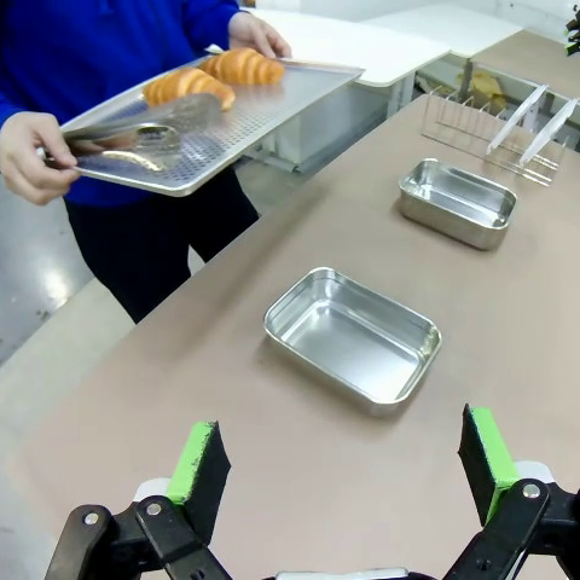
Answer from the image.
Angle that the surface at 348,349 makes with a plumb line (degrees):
90
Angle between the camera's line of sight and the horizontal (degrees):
48
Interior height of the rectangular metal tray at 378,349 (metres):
0.042
